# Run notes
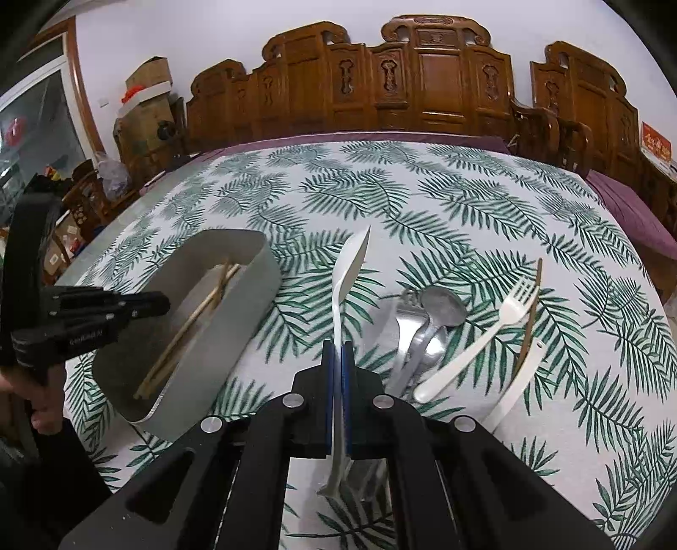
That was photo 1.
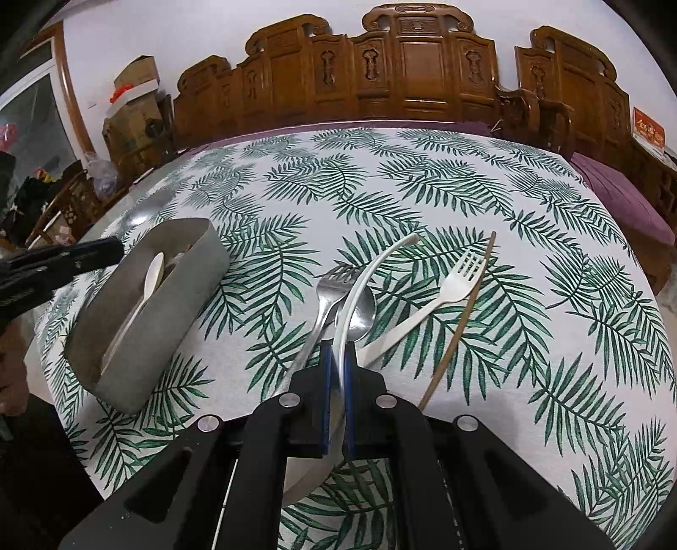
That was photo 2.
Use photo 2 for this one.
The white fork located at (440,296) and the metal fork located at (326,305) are 4 inches apart.
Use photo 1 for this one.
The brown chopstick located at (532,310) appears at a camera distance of 7 inches.
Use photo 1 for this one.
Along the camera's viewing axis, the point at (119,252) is 17 inches out.
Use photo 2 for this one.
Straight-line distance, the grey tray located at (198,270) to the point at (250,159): 17 inches.
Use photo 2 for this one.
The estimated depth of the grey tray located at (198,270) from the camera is 9 inches.
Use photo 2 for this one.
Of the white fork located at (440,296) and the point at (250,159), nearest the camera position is the white fork located at (440,296).
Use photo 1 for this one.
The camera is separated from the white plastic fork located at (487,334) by 7 inches.
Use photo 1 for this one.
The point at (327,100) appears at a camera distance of 44 inches.
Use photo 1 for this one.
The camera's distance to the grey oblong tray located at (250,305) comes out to 9 inches.
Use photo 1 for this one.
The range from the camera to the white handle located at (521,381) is 5 inches.
